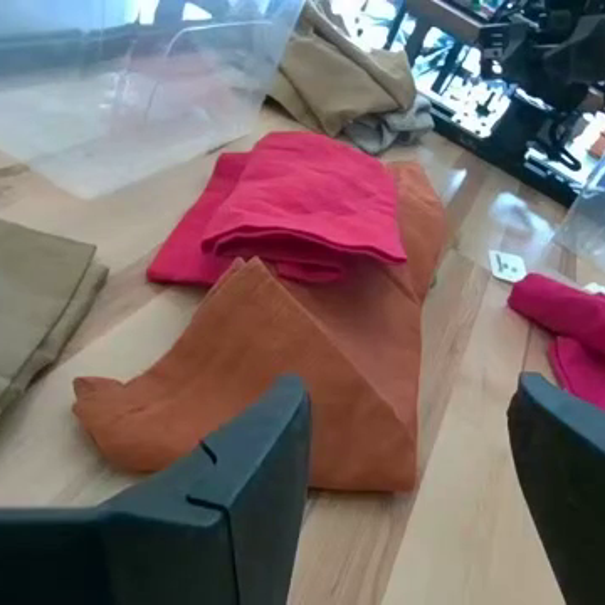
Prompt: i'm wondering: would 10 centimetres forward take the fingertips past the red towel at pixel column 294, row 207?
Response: no

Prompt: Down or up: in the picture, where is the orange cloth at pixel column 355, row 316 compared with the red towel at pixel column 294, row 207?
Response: down

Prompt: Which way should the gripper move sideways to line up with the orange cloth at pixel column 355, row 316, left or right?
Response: left

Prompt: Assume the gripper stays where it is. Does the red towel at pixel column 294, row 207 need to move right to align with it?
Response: yes

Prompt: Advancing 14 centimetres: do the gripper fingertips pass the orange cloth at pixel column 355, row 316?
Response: no

